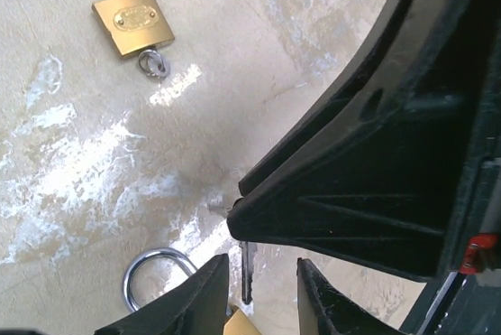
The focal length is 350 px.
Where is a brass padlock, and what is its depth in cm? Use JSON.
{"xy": [136, 24], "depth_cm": 20.6}
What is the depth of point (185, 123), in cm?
23.2
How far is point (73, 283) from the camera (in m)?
0.200
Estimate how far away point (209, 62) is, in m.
0.240
